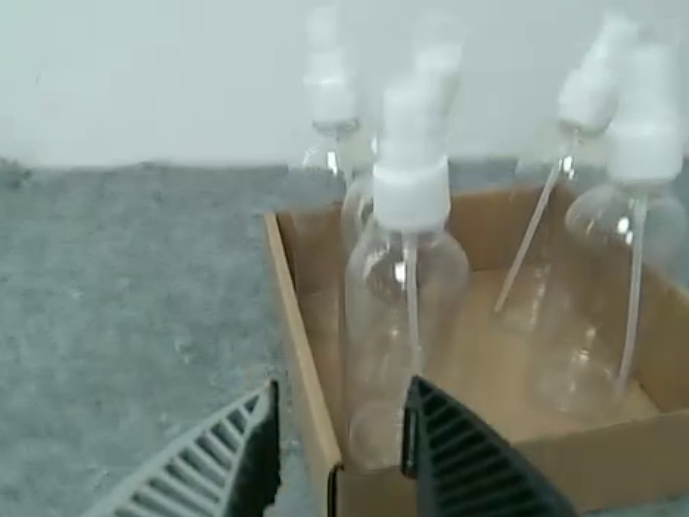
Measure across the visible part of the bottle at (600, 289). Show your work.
Actual size ≈ 12.4 cm
Opposite edges: (556, 405), (675, 96)
Size in the image = √((675 − 556)² + (405 − 96)²) = 331 px
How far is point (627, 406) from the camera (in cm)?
27.0
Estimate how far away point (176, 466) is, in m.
0.101
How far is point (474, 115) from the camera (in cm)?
46.7
